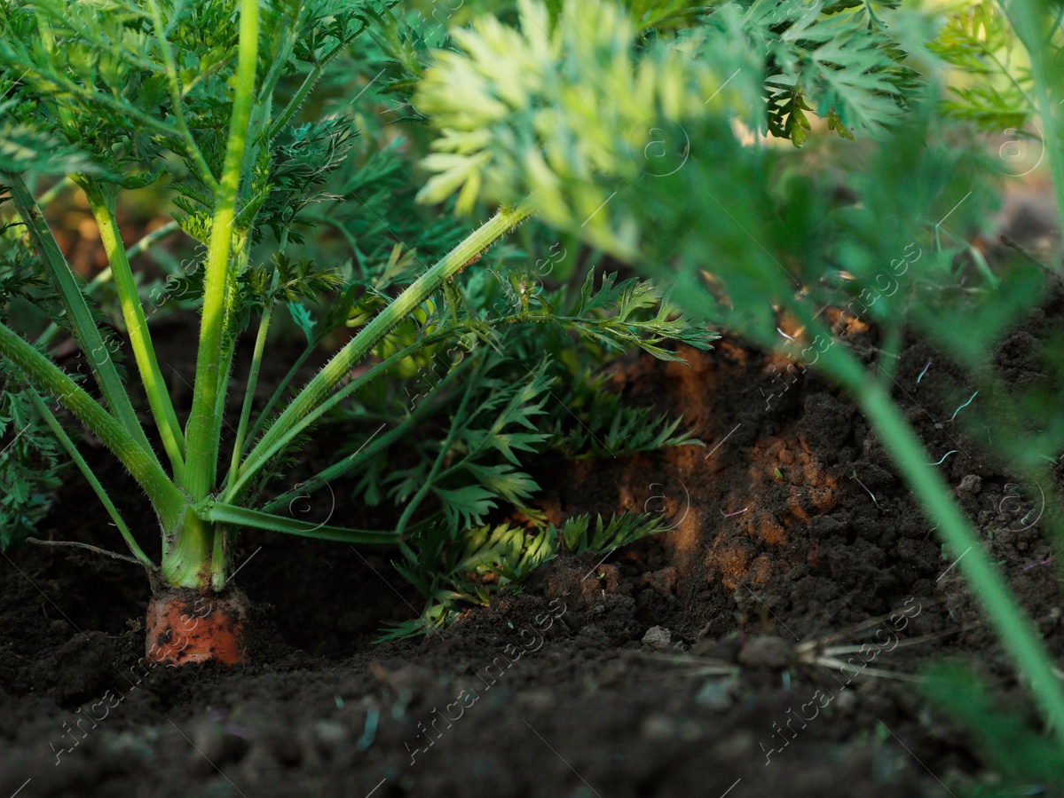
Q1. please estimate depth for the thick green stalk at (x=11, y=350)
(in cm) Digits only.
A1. 41.5

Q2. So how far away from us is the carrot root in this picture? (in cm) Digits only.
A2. 45.0

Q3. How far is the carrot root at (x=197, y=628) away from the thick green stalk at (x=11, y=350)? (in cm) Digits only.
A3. 11.1

